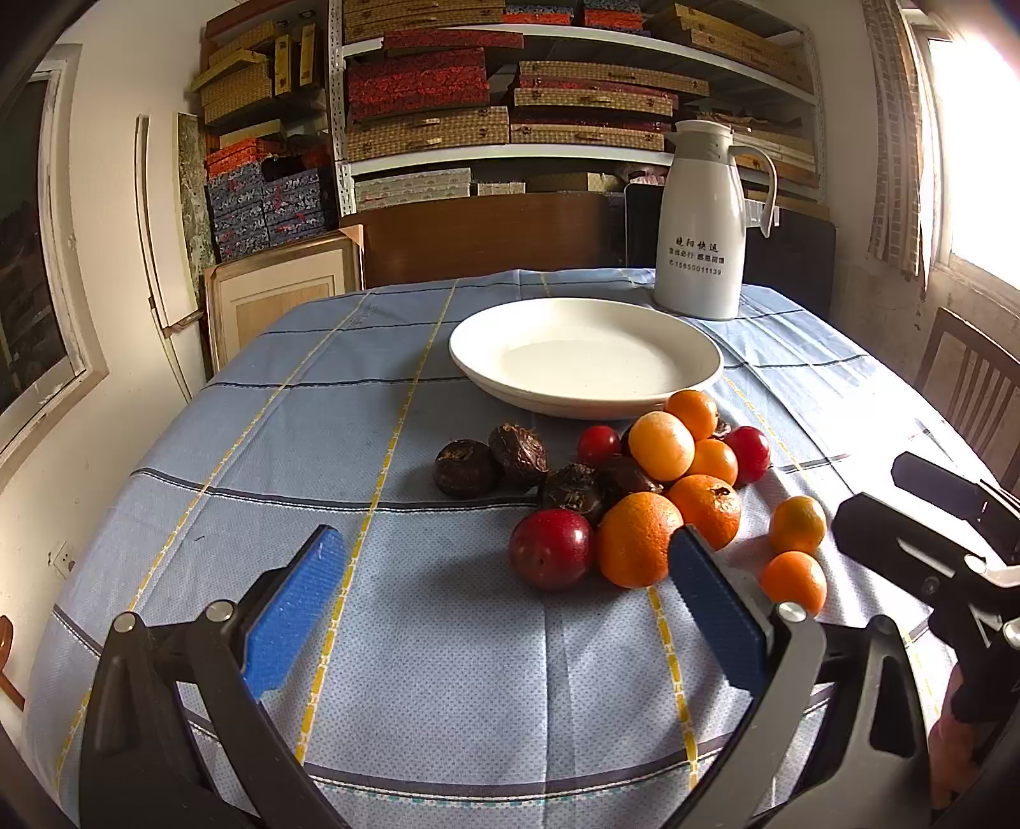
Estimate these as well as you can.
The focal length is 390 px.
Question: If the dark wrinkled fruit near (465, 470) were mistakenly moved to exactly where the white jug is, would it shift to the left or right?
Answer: Right

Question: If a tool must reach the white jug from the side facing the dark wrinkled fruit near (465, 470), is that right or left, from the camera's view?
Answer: Left

